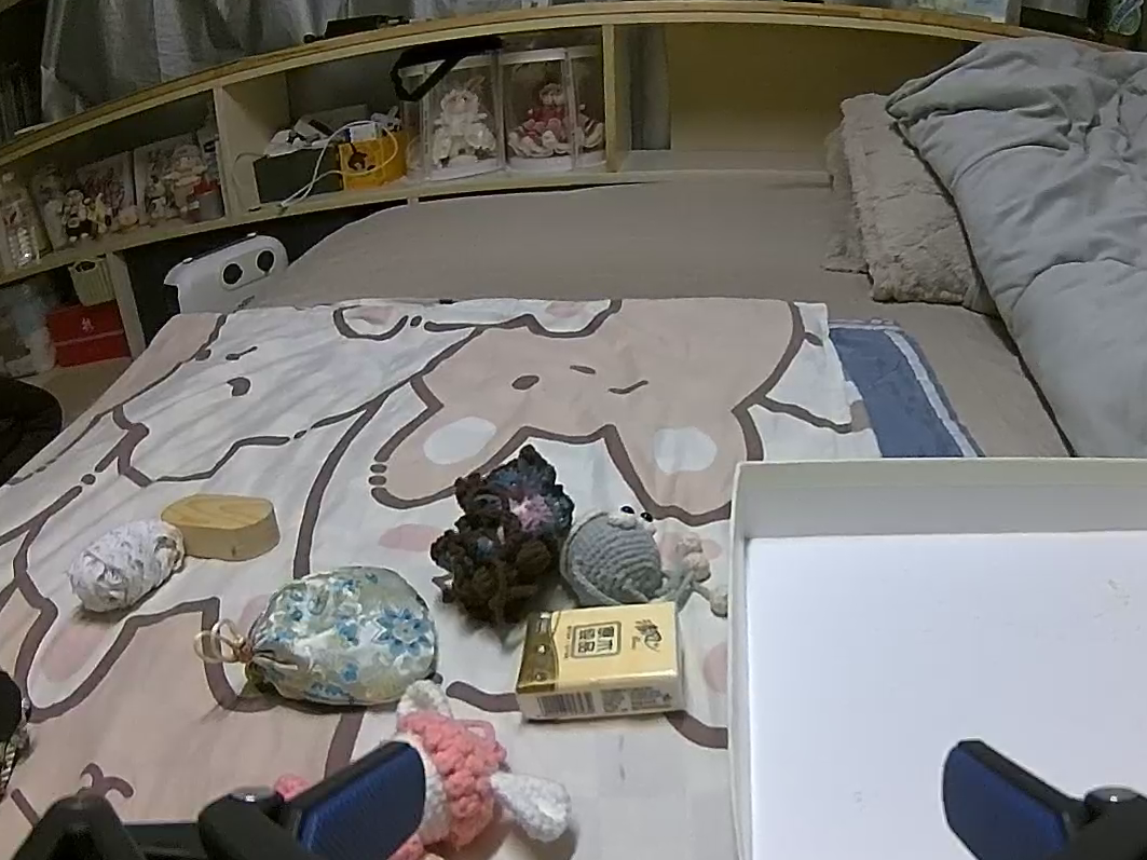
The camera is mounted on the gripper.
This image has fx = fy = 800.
I need to know which is nearer the camera, the pink doll @ [459, 773] or the yellow pack @ [604, 659]. Answer: the pink doll
What gripper opening do I need for the yellow pack @ [604, 659]? Answer: 7.4 cm
